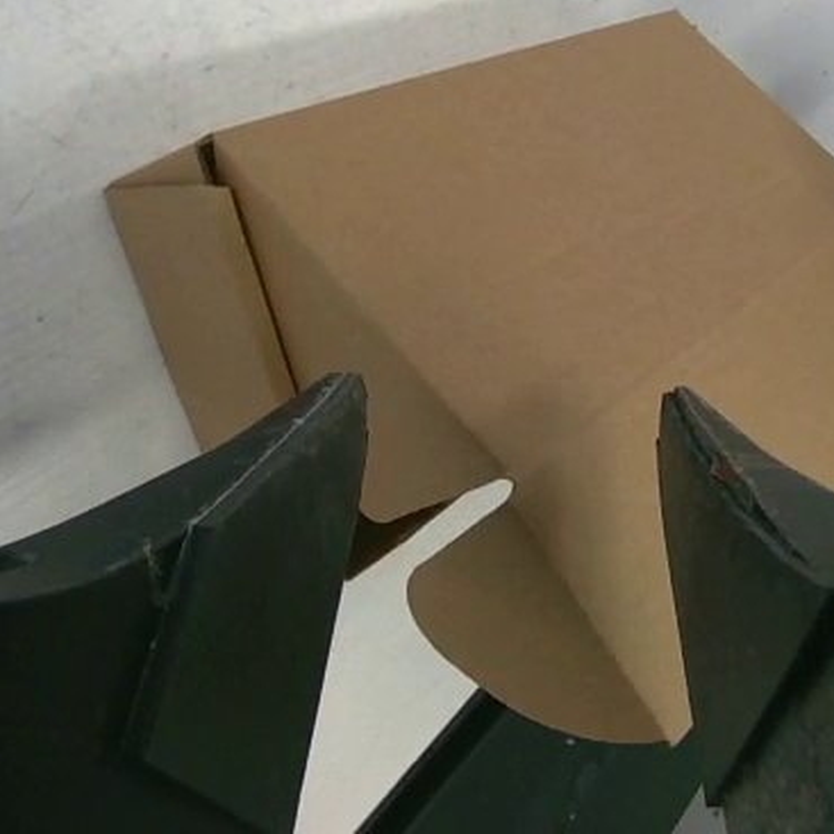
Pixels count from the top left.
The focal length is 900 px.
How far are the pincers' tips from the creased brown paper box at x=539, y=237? Roughly 5.4 cm.
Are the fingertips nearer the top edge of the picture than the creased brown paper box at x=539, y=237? No.
